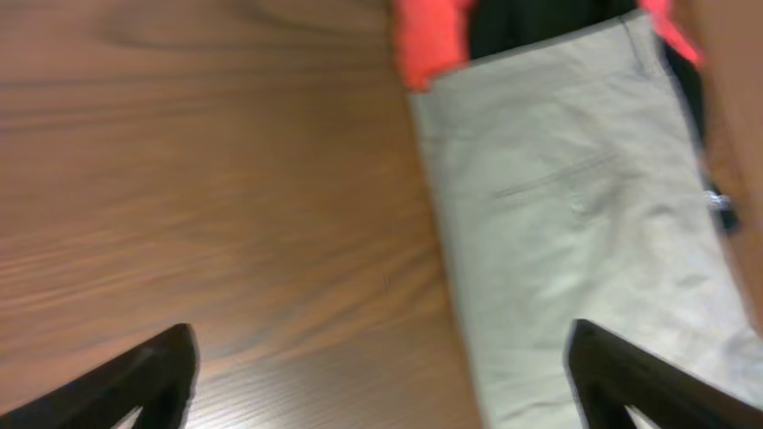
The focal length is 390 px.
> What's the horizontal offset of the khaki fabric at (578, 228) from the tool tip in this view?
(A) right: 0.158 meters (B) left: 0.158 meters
A
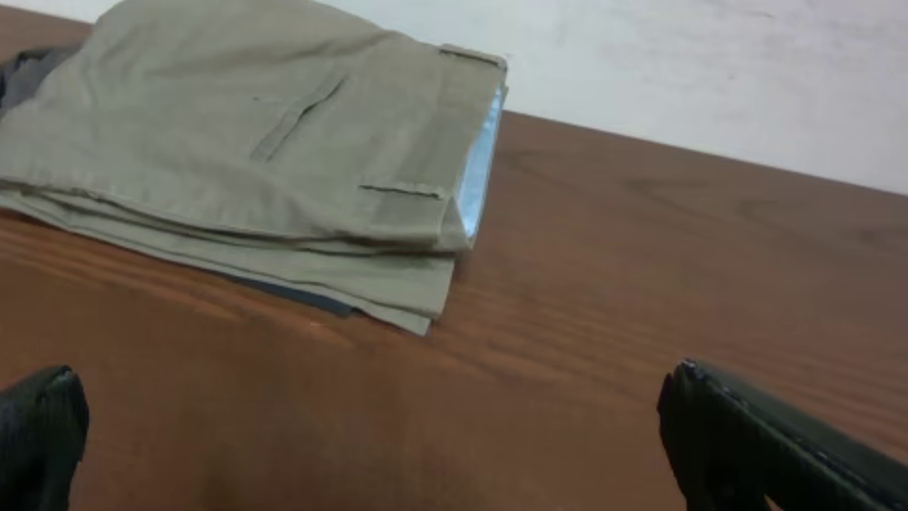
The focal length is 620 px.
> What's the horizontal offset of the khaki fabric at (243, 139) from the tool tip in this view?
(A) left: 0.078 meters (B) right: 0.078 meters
A
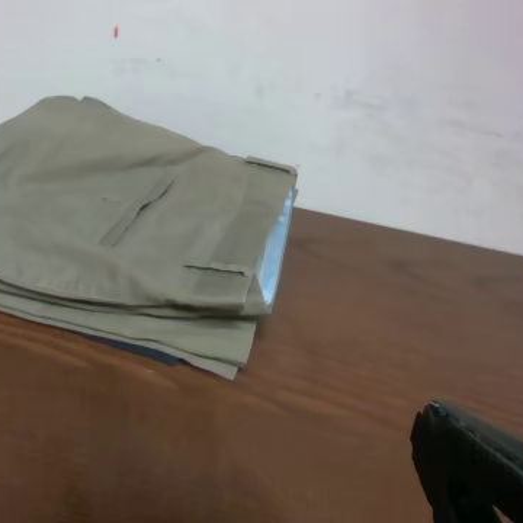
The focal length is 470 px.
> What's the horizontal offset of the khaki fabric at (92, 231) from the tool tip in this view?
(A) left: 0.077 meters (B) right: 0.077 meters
A
